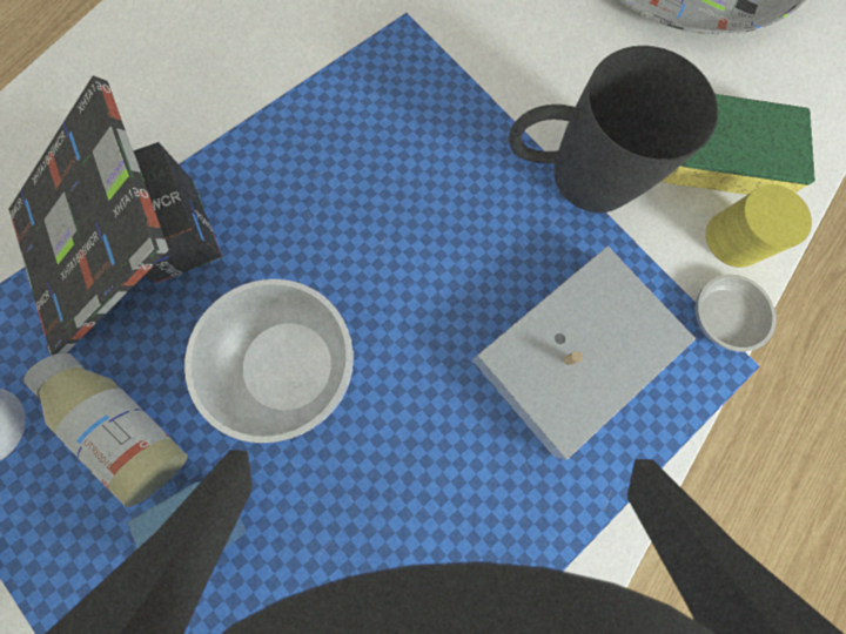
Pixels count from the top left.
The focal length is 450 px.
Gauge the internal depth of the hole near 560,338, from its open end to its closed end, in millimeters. 4
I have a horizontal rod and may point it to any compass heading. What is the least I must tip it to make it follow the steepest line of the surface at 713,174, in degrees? 88
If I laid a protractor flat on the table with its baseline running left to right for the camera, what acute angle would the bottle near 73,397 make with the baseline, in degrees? 42
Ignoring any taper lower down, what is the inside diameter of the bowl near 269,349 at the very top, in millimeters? 97
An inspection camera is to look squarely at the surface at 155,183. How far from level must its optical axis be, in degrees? 90
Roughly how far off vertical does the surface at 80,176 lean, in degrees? 55
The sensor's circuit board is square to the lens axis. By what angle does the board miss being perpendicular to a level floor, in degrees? 77
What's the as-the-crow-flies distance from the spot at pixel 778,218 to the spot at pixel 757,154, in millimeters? 63
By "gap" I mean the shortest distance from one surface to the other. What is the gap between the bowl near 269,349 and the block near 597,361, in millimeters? 87
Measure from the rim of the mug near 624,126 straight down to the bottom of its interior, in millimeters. 88
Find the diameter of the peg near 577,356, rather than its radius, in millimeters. 8
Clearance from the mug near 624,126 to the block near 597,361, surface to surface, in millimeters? 36
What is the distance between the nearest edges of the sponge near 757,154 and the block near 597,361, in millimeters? 95
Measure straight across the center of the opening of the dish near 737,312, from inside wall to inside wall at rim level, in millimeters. 56
